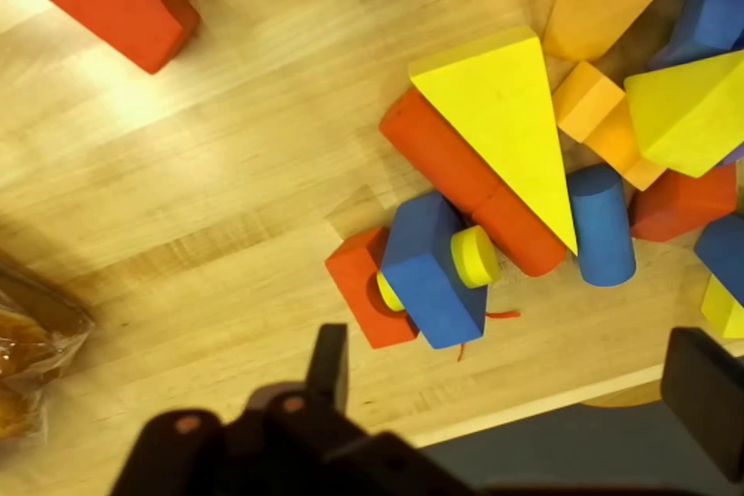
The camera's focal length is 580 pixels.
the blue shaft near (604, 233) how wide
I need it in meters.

0.034 meters

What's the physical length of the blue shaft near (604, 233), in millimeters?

84 millimeters

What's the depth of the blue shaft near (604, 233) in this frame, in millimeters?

383 millimeters

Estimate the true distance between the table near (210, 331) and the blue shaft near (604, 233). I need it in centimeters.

31.7 centimeters

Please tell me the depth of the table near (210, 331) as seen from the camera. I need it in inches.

18.9 inches

